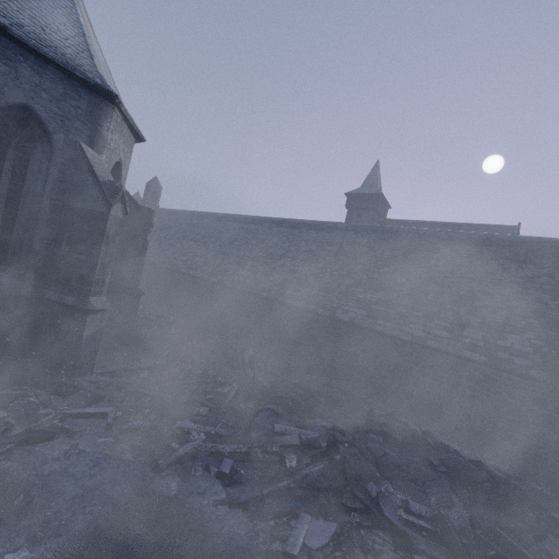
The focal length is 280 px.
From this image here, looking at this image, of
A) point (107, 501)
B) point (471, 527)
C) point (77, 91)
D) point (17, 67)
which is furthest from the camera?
point (77, 91)

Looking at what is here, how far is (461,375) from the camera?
397 inches

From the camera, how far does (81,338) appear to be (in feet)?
22.0

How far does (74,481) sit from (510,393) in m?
12.0

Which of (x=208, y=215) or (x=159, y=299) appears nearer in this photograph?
(x=159, y=299)

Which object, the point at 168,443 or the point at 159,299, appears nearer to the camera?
the point at 168,443

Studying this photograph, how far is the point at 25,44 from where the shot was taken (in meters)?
5.70

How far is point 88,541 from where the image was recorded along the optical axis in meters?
3.50

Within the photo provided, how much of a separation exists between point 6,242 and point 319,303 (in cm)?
1139

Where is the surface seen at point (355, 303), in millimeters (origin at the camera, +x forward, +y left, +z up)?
(13391, -3661, -1151)

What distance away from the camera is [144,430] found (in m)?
5.69

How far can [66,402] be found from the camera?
664cm

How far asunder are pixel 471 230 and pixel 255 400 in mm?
27077

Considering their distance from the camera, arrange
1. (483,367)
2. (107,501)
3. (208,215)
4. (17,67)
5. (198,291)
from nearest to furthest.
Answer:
(107,501) → (17,67) → (483,367) → (198,291) → (208,215)

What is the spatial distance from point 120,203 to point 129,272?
12.2 feet

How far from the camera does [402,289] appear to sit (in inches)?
529

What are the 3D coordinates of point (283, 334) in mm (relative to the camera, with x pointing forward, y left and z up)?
(14633, -206, -2904)

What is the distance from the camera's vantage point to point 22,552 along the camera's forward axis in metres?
3.43

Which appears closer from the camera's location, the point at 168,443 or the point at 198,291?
the point at 168,443

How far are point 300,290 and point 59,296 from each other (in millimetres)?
10593

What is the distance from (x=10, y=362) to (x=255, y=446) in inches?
243

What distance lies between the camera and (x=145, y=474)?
5.09 m

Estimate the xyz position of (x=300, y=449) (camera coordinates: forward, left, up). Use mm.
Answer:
(6402, -470, -3891)
